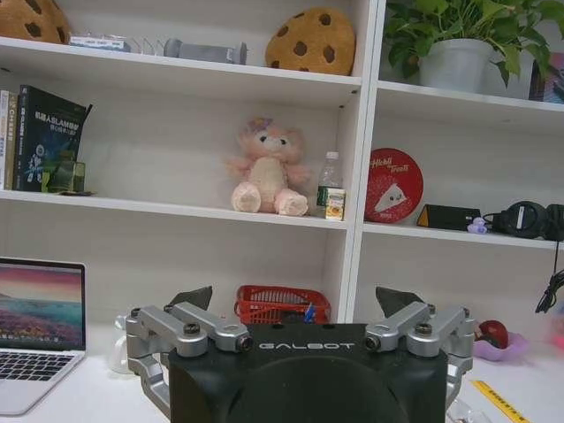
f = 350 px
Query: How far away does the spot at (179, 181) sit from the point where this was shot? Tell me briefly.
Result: Depth: 103.8 centimetres.
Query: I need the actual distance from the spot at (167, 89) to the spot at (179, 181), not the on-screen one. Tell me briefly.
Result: About 26.5 centimetres.
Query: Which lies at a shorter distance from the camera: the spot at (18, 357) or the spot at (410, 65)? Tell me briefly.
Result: Going with the spot at (18, 357).
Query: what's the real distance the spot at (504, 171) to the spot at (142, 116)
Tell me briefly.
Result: Roughly 113.7 centimetres.
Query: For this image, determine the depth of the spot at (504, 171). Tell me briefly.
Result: Its depth is about 110.1 centimetres.
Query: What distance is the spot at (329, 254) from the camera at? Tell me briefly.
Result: It's roughly 100.8 centimetres from the lens.
